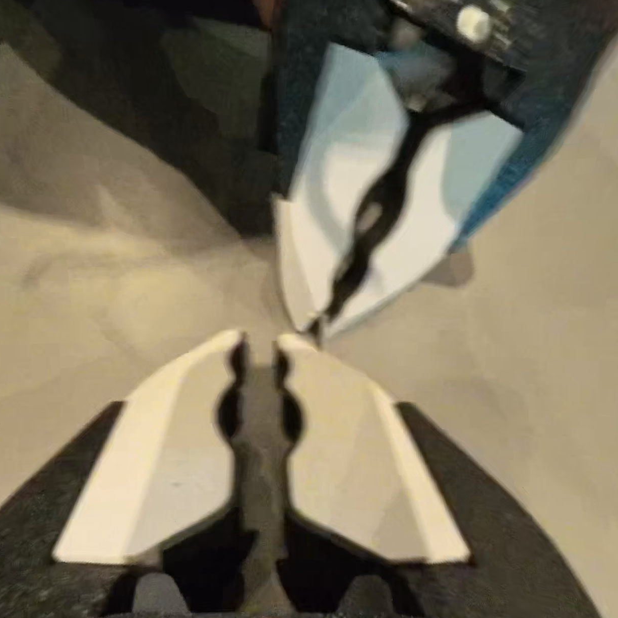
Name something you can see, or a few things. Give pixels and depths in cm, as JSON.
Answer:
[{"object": "beige table", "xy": [564, 356], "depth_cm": 21.3}]

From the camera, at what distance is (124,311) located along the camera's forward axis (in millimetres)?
154

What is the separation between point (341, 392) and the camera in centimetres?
9.7

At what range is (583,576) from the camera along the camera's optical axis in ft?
0.513

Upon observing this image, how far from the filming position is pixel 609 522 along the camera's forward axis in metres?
0.172

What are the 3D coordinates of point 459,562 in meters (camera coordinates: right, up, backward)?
(0.022, -0.039, -0.060)

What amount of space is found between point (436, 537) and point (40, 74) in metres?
0.254

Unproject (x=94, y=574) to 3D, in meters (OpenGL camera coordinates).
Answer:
(-0.032, -0.040, -0.051)

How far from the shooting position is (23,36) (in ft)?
0.694

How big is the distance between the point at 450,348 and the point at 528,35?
113 mm

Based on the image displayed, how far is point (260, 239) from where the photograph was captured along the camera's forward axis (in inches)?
7.58

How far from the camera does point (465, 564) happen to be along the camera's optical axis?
5.9 cm

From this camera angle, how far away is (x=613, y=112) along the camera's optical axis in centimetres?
35.0
